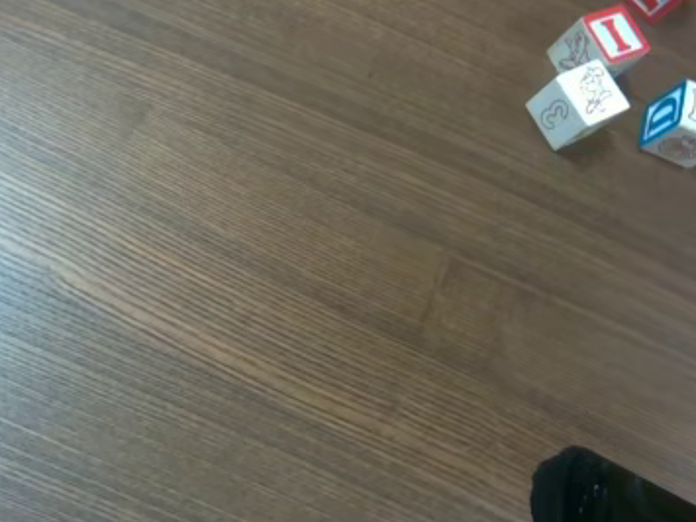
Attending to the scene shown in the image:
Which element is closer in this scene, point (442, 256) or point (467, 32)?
point (442, 256)

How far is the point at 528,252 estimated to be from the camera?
1.099 ft

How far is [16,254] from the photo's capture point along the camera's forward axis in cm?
25.5

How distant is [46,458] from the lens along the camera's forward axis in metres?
0.237

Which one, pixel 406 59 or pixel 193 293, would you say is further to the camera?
pixel 406 59

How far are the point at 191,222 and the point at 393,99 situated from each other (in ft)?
0.415

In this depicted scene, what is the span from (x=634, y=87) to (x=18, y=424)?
36.7 centimetres

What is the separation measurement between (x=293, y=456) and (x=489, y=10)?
0.877 ft

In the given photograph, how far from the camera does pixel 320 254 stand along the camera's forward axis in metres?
0.300

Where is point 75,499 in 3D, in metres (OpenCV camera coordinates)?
(-0.107, 0.094, 0.237)

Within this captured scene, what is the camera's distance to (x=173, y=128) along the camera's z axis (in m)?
0.294

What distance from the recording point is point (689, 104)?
0.353m

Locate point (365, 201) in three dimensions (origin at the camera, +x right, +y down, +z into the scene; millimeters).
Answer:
(7, -29, 315)

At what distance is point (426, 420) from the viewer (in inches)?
11.51

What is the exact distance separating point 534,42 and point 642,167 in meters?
0.091

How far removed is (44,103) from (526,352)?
0.255 meters

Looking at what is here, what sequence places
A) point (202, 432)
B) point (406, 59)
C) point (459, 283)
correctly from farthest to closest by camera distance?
1. point (406, 59)
2. point (459, 283)
3. point (202, 432)

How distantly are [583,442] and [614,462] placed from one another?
1.7cm

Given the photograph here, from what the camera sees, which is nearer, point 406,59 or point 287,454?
point 287,454

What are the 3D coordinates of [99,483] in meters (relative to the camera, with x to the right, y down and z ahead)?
(-0.099, 0.089, 0.241)

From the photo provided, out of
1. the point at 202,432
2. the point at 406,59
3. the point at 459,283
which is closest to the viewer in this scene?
the point at 202,432

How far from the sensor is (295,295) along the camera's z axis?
0.290m

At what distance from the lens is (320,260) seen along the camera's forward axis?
11.76 inches
